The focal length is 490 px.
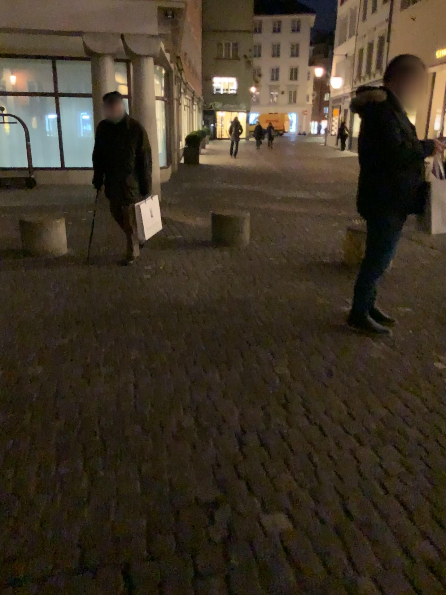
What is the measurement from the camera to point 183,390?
261 cm

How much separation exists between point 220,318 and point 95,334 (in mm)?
912

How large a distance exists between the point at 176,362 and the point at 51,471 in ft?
3.57

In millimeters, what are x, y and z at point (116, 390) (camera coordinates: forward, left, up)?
(2604, 563, -529)

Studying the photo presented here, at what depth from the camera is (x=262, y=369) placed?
285 cm

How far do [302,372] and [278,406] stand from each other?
425 mm

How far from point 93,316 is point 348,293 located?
7.16ft

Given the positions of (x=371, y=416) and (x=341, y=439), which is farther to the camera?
(x=371, y=416)

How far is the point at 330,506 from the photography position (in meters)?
1.79

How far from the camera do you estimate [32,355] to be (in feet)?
9.94

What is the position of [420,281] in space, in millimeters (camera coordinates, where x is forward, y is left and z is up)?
(4535, -1837, 90)

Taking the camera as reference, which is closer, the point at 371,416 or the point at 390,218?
the point at 371,416

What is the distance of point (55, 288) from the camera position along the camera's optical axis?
438 centimetres

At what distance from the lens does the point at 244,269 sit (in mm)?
4965

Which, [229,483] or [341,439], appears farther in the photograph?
[341,439]

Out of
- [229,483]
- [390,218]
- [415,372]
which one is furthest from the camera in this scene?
[390,218]

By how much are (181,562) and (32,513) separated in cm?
59

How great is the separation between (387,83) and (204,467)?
2556 millimetres

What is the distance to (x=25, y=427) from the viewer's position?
2.26m

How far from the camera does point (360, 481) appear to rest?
76.0 inches

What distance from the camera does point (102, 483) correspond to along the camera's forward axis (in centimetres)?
191

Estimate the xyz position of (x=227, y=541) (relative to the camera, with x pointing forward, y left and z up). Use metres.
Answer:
(1.62, -0.02, -0.83)

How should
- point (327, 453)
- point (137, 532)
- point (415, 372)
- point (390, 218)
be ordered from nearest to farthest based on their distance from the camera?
point (137, 532) → point (327, 453) → point (415, 372) → point (390, 218)
